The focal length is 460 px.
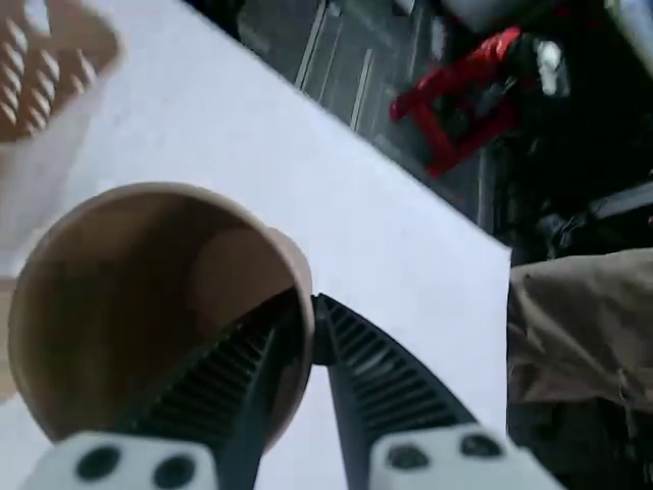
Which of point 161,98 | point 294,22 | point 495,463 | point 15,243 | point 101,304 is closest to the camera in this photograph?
point 495,463

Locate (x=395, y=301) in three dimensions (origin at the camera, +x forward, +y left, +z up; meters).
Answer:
(0.460, -0.060, -0.056)

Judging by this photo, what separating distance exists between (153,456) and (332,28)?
5.917 ft

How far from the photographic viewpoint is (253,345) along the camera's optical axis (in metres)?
0.11

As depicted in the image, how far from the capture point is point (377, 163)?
50.3 centimetres

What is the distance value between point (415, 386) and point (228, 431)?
3.8cm

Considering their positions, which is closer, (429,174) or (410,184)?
(410,184)

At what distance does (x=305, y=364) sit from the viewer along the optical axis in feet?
0.40

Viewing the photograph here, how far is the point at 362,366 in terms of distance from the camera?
102 mm

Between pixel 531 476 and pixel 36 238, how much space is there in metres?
0.31

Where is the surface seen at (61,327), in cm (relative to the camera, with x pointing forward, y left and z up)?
(13.7, 8.1, -2.4)

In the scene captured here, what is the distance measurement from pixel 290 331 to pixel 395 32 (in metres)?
2.03

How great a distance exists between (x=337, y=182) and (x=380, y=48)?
5.080 ft

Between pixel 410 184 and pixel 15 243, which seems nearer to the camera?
pixel 15 243

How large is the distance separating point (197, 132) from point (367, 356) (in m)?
0.32

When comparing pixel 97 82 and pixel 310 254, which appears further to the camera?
pixel 310 254

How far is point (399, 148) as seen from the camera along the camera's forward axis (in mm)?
1719

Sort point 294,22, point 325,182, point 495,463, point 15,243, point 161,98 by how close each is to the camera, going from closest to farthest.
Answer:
point 495,463, point 15,243, point 161,98, point 325,182, point 294,22

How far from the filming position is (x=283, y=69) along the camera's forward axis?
1467 millimetres

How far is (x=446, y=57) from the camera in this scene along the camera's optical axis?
2.09 metres

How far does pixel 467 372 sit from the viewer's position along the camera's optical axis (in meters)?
0.49

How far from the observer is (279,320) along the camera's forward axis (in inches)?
4.68

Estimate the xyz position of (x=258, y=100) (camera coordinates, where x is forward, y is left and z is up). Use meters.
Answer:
(0.428, 0.071, 0.135)
